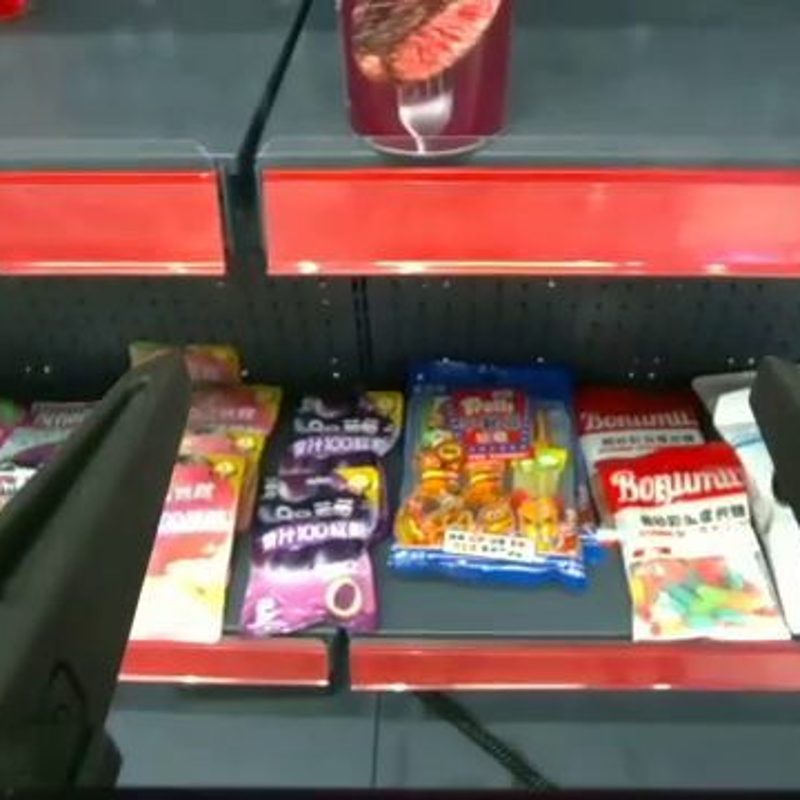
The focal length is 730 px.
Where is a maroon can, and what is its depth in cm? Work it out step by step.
Location: (425, 45)
Opposite edges: (347, 78), (505, 78)
Size in the image = 505 - 347 = 158 px
Actual size ≈ 6.0 cm
Depth = focal length * actual size / size in the image = 730 * 6.0 / 158 = 27.7 cm
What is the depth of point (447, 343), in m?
0.761
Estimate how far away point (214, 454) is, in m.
0.677
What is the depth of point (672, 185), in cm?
27.8
